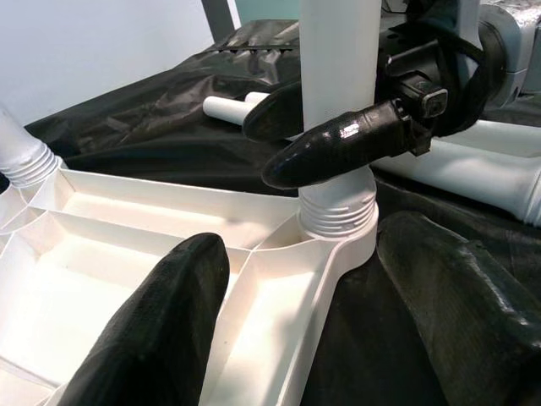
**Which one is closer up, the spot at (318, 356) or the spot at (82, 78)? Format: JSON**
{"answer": "spot at (318, 356)"}

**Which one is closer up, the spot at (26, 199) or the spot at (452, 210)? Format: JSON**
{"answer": "spot at (452, 210)"}

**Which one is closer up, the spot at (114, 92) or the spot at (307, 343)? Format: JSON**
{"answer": "spot at (307, 343)"}

